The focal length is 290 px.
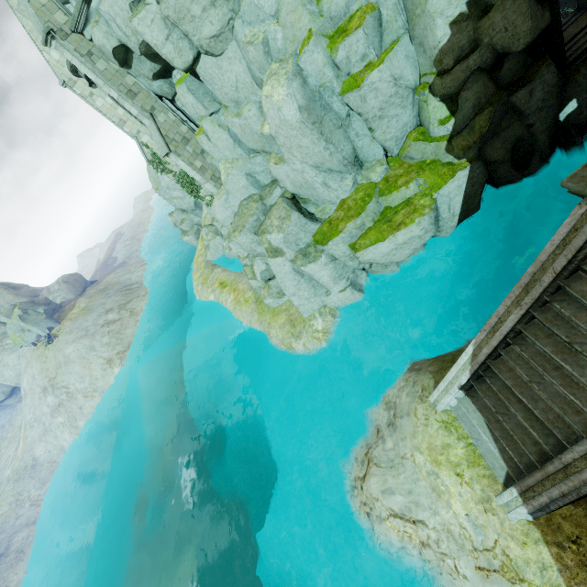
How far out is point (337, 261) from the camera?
13.1 metres

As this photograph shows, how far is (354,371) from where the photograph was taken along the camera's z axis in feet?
42.2

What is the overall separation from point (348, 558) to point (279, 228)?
12.3 m

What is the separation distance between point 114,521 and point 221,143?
31.4 m

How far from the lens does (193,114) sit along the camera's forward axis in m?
15.8

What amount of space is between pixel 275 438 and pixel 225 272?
14913 mm

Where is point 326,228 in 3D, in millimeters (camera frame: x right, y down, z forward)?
(1452, -2804, 12727)

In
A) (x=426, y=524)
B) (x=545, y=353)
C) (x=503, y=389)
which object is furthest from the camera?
(x=426, y=524)

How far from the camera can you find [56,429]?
32.7 meters

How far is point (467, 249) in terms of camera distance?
12148mm

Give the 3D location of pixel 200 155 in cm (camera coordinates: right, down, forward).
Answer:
(-581, -862, 1833)

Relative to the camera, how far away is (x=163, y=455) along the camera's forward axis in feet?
89.7

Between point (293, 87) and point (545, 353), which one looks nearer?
point (545, 353)

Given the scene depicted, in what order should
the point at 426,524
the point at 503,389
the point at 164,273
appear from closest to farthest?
the point at 503,389
the point at 426,524
the point at 164,273

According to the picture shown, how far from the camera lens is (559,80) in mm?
9367

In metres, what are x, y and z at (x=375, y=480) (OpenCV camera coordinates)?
(2.55, 5.81, 9.13)

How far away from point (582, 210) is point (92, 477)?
40.6 m

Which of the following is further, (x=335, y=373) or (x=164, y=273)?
(x=164, y=273)

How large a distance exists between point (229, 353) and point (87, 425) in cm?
2380

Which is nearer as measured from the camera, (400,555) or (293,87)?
(400,555)

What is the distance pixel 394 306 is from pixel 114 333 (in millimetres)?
34794

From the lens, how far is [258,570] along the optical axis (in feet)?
41.4

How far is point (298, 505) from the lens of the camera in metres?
11.7
